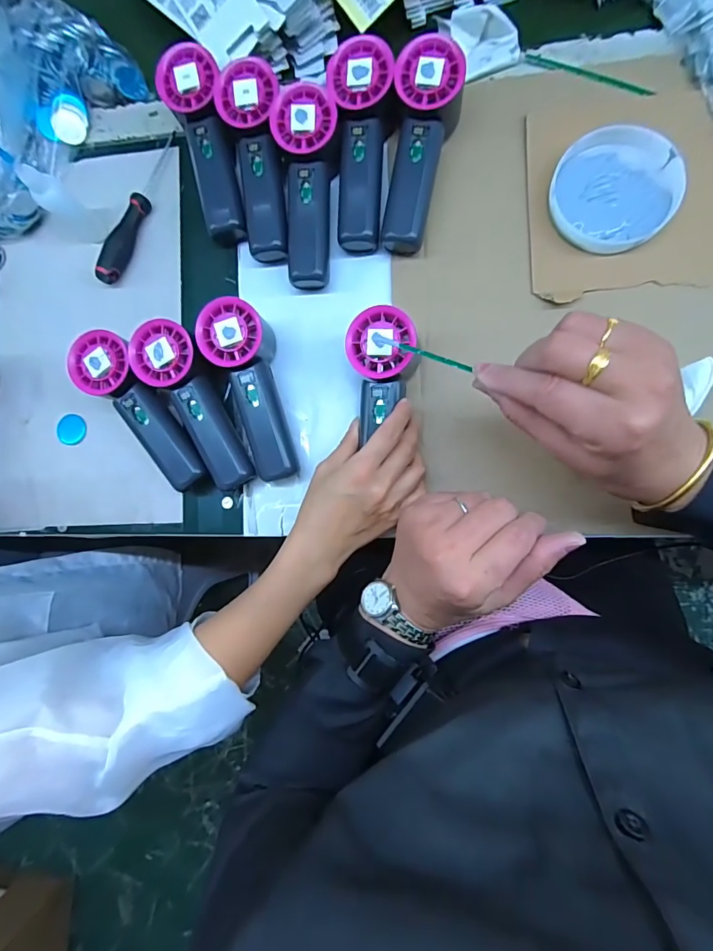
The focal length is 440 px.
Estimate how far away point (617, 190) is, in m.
0.361
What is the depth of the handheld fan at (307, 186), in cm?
39.4
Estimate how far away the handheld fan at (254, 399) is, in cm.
39.0
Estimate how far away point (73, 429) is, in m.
0.438
